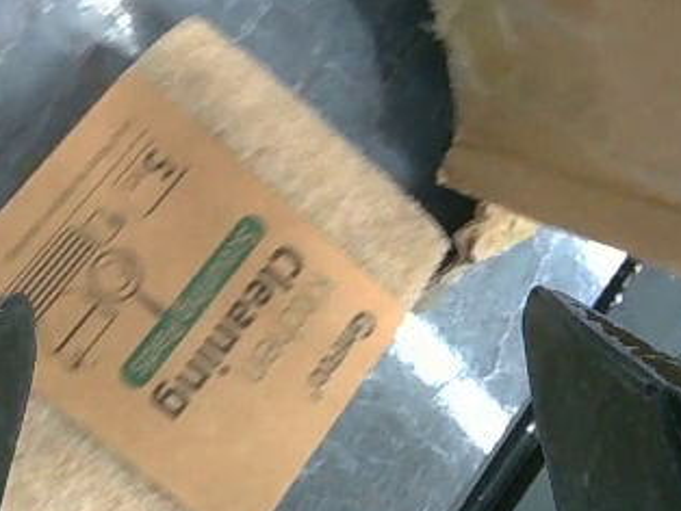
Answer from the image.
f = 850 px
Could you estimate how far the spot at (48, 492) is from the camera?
Around 199mm.
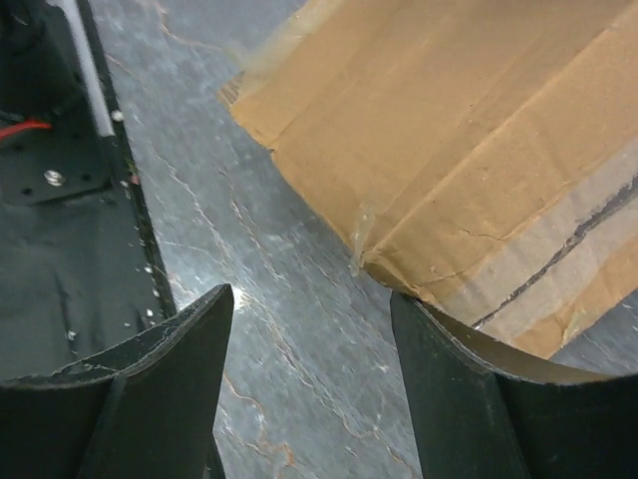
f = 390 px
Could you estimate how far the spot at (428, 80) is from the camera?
Around 144mm.
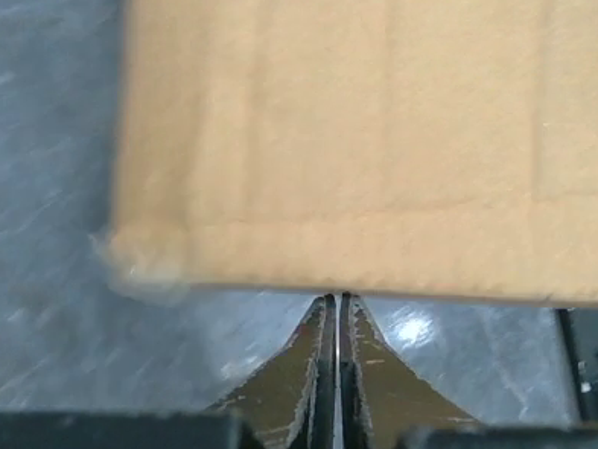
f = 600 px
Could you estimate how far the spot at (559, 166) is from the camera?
Around 157mm.
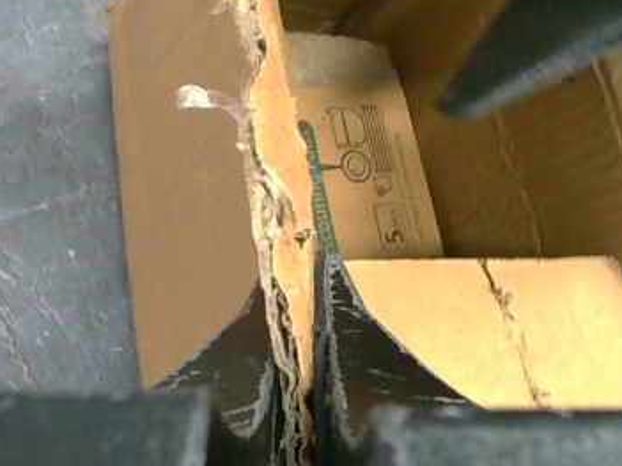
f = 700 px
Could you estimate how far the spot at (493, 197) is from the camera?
Around 252mm.
